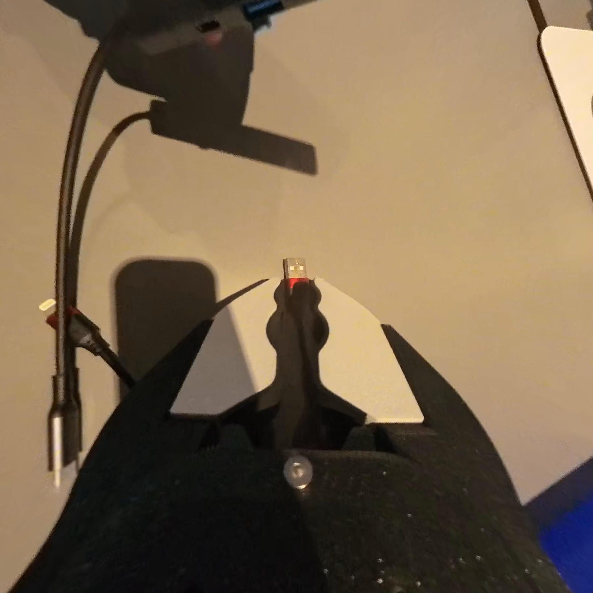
spatial distance the surface at [428, 72] to the white slab at pixel [568, 96]	176 millimeters
the surface at [478, 55] z distance from camera	229 millimeters
camera range gap the white slab at pixel [568, 96] over the tabletop at pixel [417, 192]	67 millimeters
depth at the surface at [565, 265]	225 millimeters
distant one of the surface at [184, 160], the surface at [428, 72]	the surface at [428, 72]
